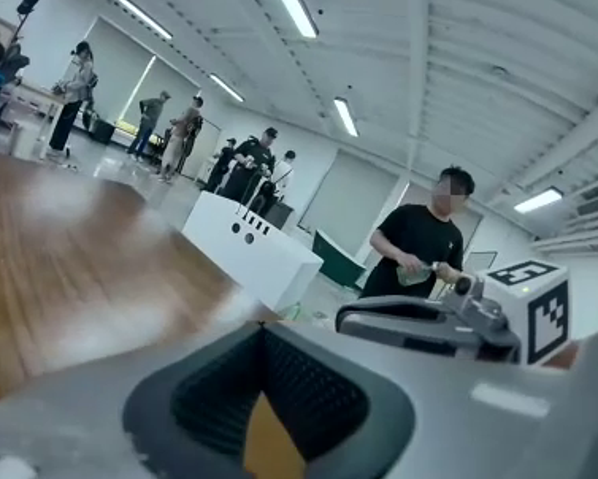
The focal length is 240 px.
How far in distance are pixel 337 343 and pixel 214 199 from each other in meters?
2.635

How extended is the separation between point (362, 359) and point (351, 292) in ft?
15.567

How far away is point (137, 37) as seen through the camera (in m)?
3.114

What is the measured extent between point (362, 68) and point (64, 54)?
5.481 metres

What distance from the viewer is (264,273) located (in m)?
2.291

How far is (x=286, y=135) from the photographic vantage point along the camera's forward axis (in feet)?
15.513

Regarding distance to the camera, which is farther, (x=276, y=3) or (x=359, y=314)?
(x=276, y=3)

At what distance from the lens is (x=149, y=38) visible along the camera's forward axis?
3.261m

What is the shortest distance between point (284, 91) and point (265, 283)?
3850 mm

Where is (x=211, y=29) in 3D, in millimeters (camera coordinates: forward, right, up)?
(2835, -1316, 3437)

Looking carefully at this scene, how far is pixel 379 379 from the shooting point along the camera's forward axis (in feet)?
0.244

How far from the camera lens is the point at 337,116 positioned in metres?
4.286

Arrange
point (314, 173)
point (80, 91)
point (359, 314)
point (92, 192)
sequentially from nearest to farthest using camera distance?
1. point (359, 314)
2. point (92, 192)
3. point (80, 91)
4. point (314, 173)

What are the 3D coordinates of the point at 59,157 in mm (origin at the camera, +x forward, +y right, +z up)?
(1975, -2970, 932)

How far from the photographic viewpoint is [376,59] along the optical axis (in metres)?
2.326

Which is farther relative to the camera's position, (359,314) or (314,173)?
(314,173)

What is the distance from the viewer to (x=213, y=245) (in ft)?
8.149

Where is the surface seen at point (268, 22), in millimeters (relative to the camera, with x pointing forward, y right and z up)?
(2239, -269, 2668)

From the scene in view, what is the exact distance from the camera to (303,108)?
171.34 inches

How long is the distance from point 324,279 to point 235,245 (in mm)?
2356

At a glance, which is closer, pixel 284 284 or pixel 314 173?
pixel 284 284

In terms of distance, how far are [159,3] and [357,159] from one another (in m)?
4.574

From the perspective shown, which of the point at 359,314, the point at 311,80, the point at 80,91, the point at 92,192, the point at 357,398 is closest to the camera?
the point at 357,398
